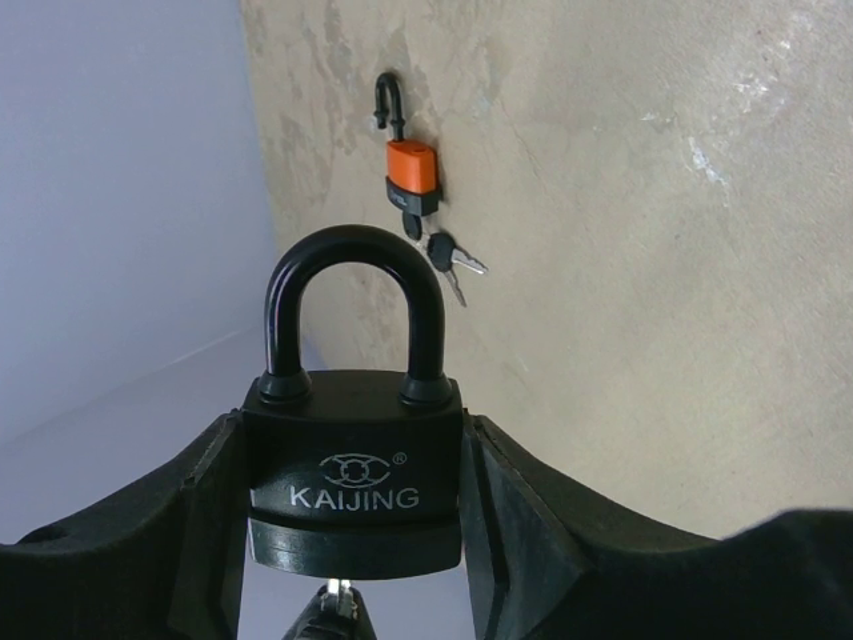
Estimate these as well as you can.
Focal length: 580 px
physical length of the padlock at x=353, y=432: 87 millimetres.
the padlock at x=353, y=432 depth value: 132 millimetres.
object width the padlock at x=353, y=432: 52 millimetres.
